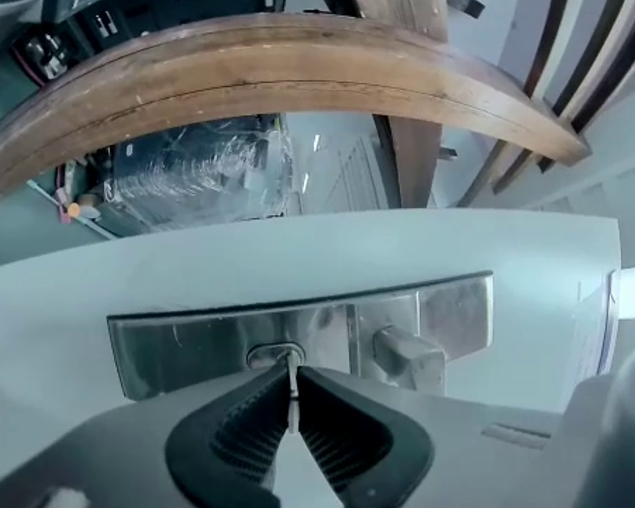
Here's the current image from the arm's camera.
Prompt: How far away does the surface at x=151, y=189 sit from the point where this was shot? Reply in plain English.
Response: About 67.7cm from the camera.

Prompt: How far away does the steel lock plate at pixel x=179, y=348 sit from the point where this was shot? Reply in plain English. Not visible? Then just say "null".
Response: 12.9cm from the camera.

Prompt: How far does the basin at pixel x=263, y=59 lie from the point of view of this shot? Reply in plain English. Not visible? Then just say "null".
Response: null

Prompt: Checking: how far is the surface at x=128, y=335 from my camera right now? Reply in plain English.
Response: The depth is 12.1cm.

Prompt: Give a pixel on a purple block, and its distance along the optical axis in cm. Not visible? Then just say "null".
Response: null

